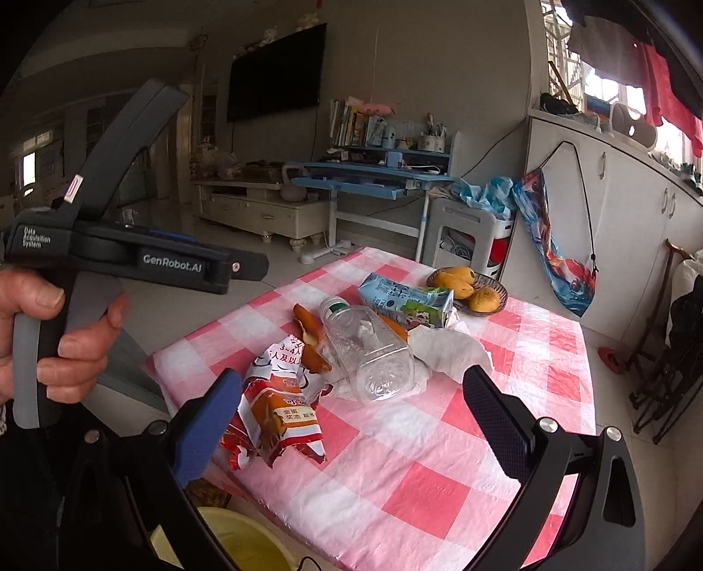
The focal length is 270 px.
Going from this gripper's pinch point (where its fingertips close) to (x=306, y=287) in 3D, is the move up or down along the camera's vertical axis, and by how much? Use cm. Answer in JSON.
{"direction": "up", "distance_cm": 5.0}

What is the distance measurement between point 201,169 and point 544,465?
110.74 inches

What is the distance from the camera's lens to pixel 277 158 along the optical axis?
191.6 centimetres

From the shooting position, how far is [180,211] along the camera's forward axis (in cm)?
269.5

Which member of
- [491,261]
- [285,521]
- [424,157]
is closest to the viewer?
[285,521]

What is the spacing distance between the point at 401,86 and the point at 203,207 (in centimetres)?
197.0

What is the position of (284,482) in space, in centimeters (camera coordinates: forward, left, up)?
(16.9, 5.2, -14.4)

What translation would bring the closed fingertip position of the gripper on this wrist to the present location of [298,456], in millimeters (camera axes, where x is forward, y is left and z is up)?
(63, 45, -96)

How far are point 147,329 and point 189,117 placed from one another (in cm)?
333.5

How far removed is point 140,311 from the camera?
102.2 centimetres

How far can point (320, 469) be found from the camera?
0.184 metres

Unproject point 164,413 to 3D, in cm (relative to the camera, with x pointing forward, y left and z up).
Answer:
(41.3, 37.7, -23.9)

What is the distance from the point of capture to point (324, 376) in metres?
0.277

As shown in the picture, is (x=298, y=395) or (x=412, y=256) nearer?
(x=298, y=395)

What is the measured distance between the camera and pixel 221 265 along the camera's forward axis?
106 millimetres

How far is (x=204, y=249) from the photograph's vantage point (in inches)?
4.00

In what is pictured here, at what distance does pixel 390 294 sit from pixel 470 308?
14.0cm

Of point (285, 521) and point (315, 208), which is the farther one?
point (315, 208)

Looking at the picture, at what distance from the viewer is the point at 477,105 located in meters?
1.034

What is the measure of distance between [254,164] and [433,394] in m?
2.117

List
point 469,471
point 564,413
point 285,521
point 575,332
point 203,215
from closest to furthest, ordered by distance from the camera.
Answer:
1. point 285,521
2. point 469,471
3. point 564,413
4. point 575,332
5. point 203,215

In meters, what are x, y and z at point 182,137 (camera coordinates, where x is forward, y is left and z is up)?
(2.661, 2.290, 2.132)

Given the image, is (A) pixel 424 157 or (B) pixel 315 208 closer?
(A) pixel 424 157

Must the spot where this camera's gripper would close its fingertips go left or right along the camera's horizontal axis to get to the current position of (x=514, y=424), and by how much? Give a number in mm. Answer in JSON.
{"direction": "right", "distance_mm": 50}

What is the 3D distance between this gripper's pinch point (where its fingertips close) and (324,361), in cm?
15.4

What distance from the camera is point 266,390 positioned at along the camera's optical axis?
0.209 meters

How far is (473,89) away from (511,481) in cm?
157.7
